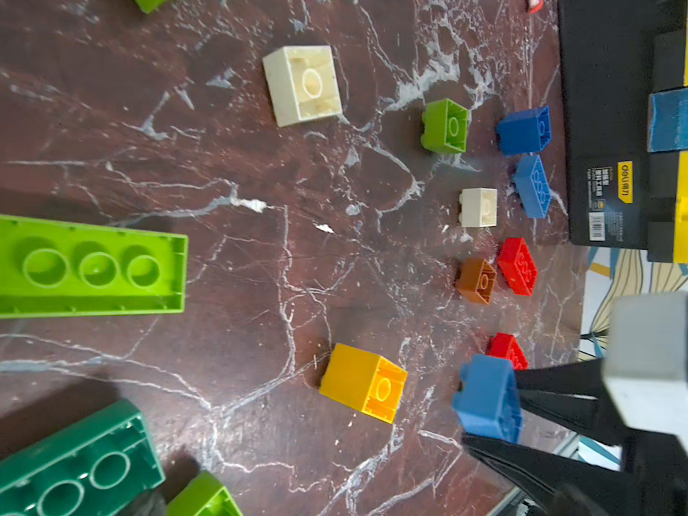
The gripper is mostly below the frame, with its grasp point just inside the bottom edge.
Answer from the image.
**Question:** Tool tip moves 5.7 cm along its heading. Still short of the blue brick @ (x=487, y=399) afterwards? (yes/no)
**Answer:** Yes

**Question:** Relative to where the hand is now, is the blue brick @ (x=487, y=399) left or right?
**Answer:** right

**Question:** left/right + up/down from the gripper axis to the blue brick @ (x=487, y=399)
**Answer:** Right 6.3 cm, down 4.4 cm

